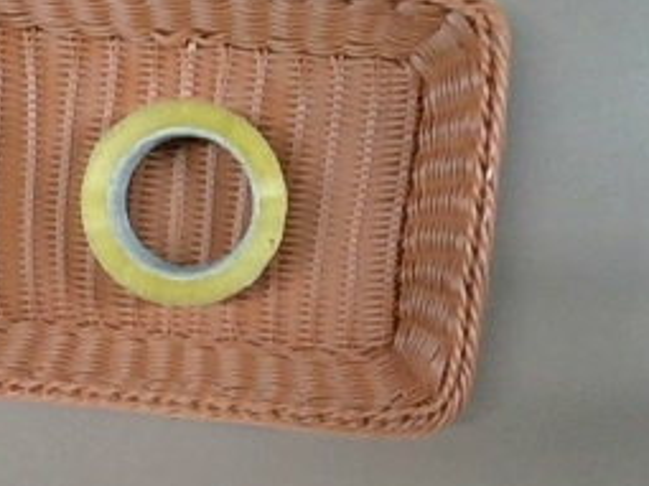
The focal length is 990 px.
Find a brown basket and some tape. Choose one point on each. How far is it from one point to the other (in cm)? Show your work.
Brown basket: pixel (3, 47), depth ≈ 57.9 cm
Tape: pixel (156, 281), depth ≈ 56.2 cm
Offset in the image plane ≈ 16.6 cm
Depth offset = 57.9 − 56.2 = 1.7 cm
Total distance = √(offset in the image plane² + depth offset²) = √(16.6² + 1.7²) = 16.7 cm
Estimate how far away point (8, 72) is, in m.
0.581
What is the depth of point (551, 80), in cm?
57.5
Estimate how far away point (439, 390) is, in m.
0.546
